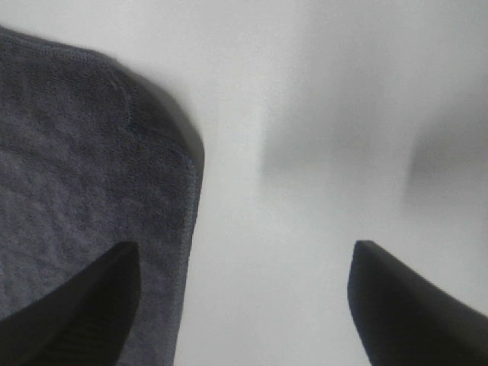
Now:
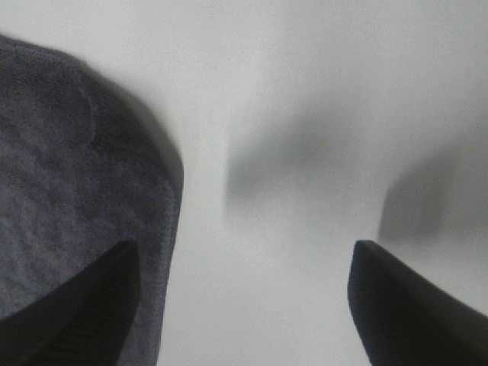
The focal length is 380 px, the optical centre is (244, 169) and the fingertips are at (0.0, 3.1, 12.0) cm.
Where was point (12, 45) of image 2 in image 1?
[50, 46]
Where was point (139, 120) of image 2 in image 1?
[165, 109]
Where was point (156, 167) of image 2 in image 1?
[182, 148]
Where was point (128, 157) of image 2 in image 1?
[159, 138]
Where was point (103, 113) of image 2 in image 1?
[136, 102]
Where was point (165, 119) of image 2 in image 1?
[188, 108]
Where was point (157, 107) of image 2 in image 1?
[181, 97]
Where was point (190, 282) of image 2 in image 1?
[210, 253]
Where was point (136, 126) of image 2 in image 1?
[163, 113]
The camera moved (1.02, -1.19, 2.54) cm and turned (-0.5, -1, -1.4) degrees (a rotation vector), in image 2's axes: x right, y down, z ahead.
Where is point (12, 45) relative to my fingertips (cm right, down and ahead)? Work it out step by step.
Match in image 1: (50, 46)
Lens distortion: small
With the camera's turn undone = (50, 46) rotated by (0.5, 1, 1.4) degrees = (61, 39)
Parallax in x = 61 − 12 = 49 px
Pixels from centre = 61 − 244 = -183 px
Depth = (focal length × move right − pixels from centre × move ahead) ÷ parallax = (380 × 1.02 − (-183) × 2.54) ÷ 49 = (387.6 − (-464.82)) ÷ 49 = 852.42 ÷ 49 = 17.4 cm
Right of the camera = (x − centre x) × depth ÷ focal length = (12 − 244) × 17.4 ÷ 380 = -10.6 cm
Down from the camera = (y − centre y) × depth ÷ focal length = (45 − 169) × 17.4 ÷ 380 = -5.7 cm
From the fingertips = (right, down, depth) − fingertips = (-10.6, -5.7, 17.4) − (0.0, 3.1, 12.0) = (-10.6, -8.8, 5.4) cm
Between the fingers? no
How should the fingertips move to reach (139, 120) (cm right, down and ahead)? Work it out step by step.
Match in image 1: (165, 109)
Lens distortion: small
With the camera's turn undone = (165, 109) rotated by (0.5, 1, 1.4) degrees = (173, 104)
Parallax in x = 173 − 139 = 34 px
Pixels from centre = 173 − 244 = -71 px
Depth = (focal length × move right − pixels from centre × move ahead) ÷ parallax = (380 × 1.02 − (-71) × 2.54) ÷ 34 = (387.6 − (-180.34)) ÷ 34 = 567.94 ÷ 34 = 16.7 cm
Right of the camera = (x − centre x) × depth ÷ focal length = (139 − 244) × 16.7 ÷ 380 = -4.6 cm
Down from the camera = (y − centre y) × depth ÷ focal length = (120 − 169) × 16.7 ÷ 380 = -2.2 cm
From the fingertips = (right, down, depth) − fingertips = (-4.6, -2.2, 16.7) − (0.0, 3.1, 12.0) = (-4.6, -5.3, 4.7) cm
Between the fingers? no
